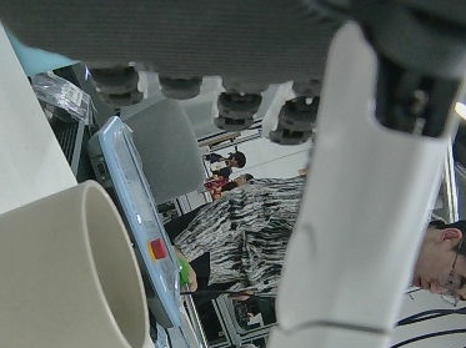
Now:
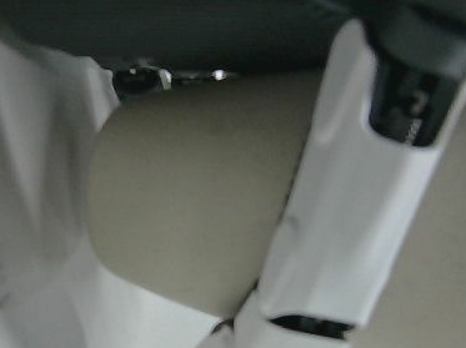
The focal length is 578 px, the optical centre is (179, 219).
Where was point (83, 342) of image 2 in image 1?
out of view
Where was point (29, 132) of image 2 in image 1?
out of view
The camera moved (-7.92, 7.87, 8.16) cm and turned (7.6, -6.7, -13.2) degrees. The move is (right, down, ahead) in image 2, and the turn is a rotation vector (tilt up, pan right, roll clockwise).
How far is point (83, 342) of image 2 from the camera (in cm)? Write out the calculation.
Match in image 1: out of view, so can't triangulate
Estimated depth ≈ 16.9 cm
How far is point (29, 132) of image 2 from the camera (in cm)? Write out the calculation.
Match in image 1: out of view, so can't triangulate
Estimated depth ≈ 14.8 cm
